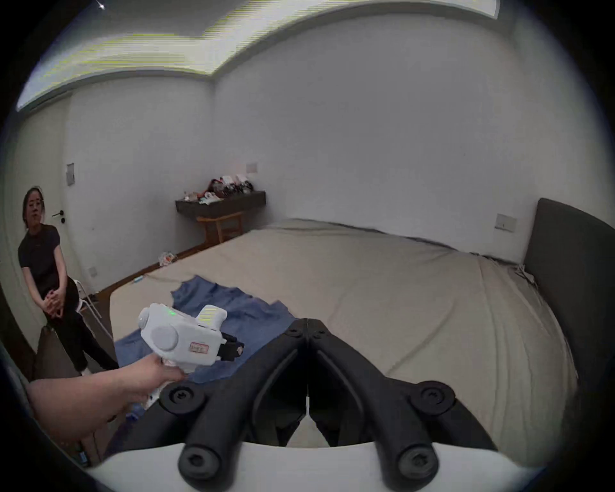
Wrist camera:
Can you tell how far the spot at 185,332 is from the camera (mm)? No need to be exact. Answer in a sentence.
The distance between the lens and the spot at 185,332 is 191 mm.
So how much further back is the spot at 388,148 than the spot at 366,285, then (mm)? No need to be exact. Answer in a sentence.
In this image, the spot at 388,148 is behind the spot at 366,285 by roughly 355 mm.
What is the true 3D distance from the spot at 388,148 to the spot at 366,285 (mm)? No need to be exact. Answer in a sentence.
distance from the spot at 388,148 to the spot at 366,285 is roughly 930 mm
Let me know the depth of the spot at 199,125. Report lengths in mm. No need to be exact. Answer in a sentence.
The spot at 199,125 lies at roughly 1706 mm from the camera.
please estimate depth for the spot at 424,230
Report lengths in mm. No need to be exact. Answer in a sentence.
From the viewpoint of this photo, the spot at 424,230 is 1091 mm away.
How far away from the viewer does the spot at 321,131 sit (mm)? No need to be exact. Answer in a sentence.
In camera coordinates, the spot at 321,131 has a depth of 1225 mm.
Judging from the image, how far is the spot at 321,131 from the spot at 424,230 (mm)? No need to be exact. Answer in a sentence.
The distance separating the spot at 321,131 and the spot at 424,230 is roughly 1054 mm.
What's the distance from my viewpoint to the spot at 383,256 (mm)? No need to be exact. Answer in a sentence.
The range from the camera to the spot at 383,256 is 902 mm.
